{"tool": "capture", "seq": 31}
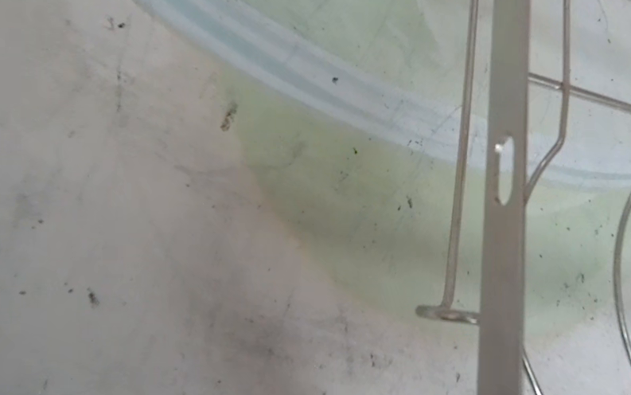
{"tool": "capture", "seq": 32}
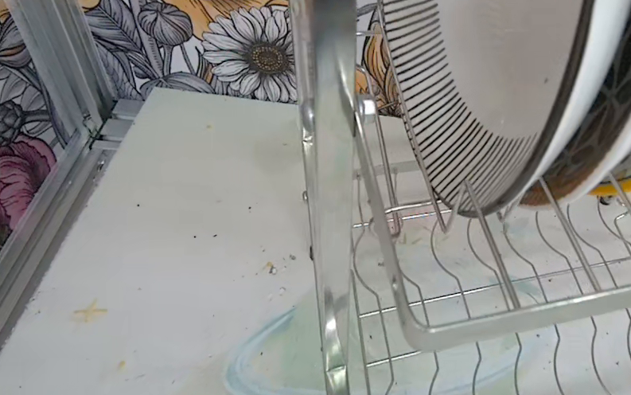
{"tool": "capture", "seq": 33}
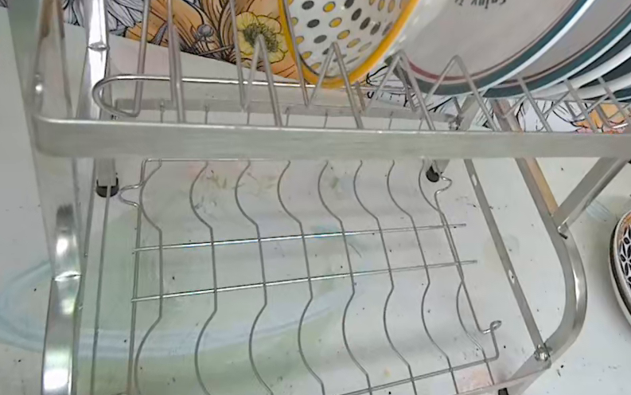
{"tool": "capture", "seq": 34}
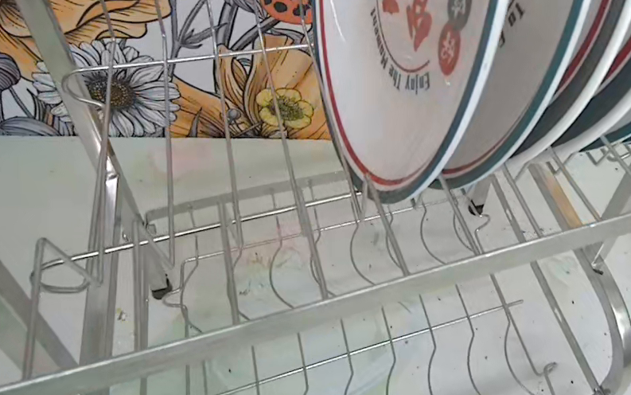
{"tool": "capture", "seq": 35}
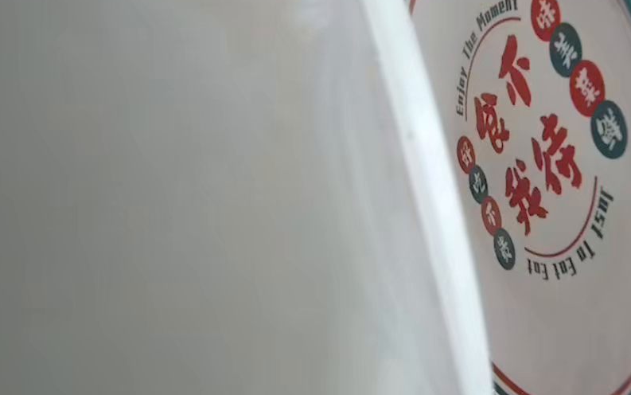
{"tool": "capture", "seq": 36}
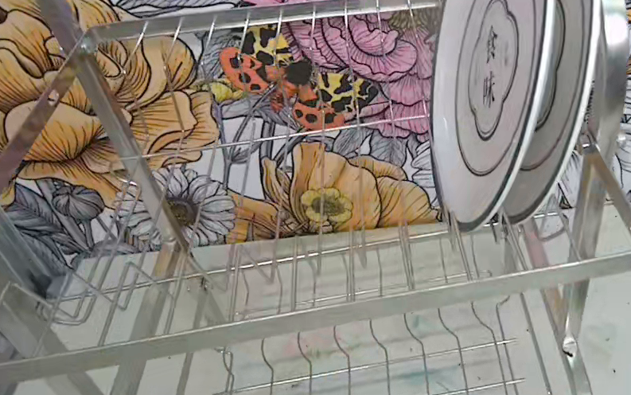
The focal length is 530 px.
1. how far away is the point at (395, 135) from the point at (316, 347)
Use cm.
22.3cm.
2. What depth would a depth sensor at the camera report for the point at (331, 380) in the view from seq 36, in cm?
56.4cm.
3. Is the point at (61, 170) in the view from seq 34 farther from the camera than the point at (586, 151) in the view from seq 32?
Yes.
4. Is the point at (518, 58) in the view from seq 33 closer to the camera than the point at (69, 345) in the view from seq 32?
Yes.
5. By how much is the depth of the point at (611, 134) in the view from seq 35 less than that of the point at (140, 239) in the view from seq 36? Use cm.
57.2cm.
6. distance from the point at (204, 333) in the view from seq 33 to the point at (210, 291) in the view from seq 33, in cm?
3.1cm.
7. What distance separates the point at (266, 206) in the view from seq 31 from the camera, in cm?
16.2cm.
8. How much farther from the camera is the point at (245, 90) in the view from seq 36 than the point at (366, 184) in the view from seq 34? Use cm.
34.5cm.
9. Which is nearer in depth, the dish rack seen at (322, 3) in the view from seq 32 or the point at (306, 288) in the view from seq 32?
The dish rack seen at (322, 3) in the view from seq 32.
